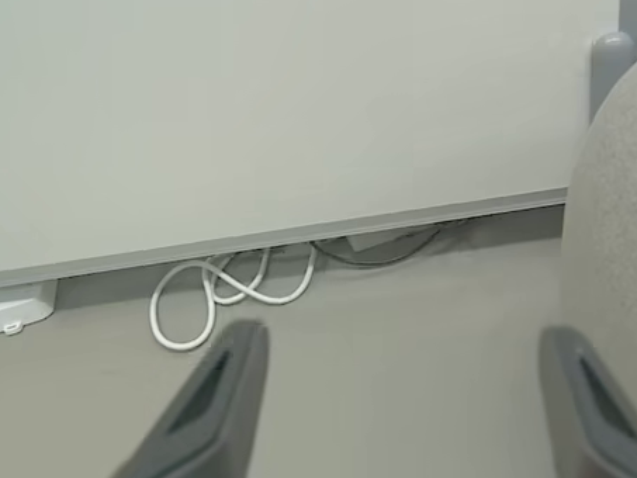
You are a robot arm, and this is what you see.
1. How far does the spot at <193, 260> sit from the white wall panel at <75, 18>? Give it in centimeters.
It comes to 32.8 cm.
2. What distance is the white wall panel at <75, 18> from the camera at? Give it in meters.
The camera is 0.656 m from the white wall panel at <75, 18>.
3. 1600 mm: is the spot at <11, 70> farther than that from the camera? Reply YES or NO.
NO.
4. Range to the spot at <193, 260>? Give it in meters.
Close to 0.890 m.
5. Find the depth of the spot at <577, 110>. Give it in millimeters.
Depth: 670 mm.
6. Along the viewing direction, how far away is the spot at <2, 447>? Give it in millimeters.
Roughly 710 mm from the viewpoint.
